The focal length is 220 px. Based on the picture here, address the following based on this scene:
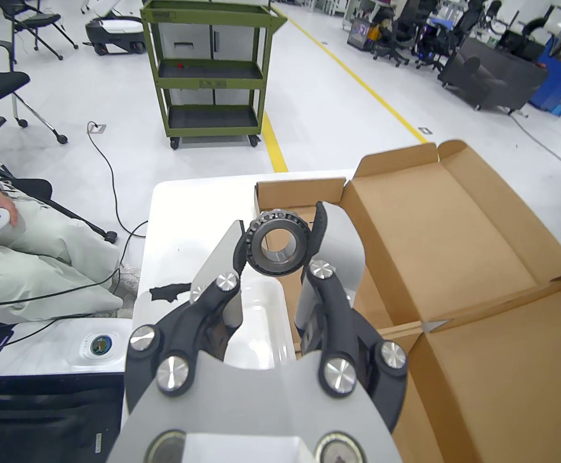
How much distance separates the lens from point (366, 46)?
129.35 inches

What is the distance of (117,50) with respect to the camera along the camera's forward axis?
2202mm

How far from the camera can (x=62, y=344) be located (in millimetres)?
493

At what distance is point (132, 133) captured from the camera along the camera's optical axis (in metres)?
1.49

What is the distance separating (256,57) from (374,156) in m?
1.41

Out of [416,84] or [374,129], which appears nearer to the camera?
[374,129]

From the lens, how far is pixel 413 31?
289.3 cm

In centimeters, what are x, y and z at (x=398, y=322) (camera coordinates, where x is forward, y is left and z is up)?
(38.2, -19.5, -15.1)

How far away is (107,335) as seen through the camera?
0.52 meters

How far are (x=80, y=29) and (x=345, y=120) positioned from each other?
12.808 feet

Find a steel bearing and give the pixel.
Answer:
(278, 247)

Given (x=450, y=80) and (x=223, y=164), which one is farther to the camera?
(x=450, y=80)

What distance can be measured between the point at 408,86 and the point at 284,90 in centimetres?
174.8

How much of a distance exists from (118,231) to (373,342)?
129.4 centimetres

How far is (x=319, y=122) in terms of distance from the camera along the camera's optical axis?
6.198 ft

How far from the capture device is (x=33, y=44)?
7.196 feet

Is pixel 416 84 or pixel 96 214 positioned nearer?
pixel 96 214

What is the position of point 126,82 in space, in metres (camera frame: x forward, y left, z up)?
(1.888, 1.466, 1.412)

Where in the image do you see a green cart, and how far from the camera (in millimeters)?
(211,73), 1230 millimeters
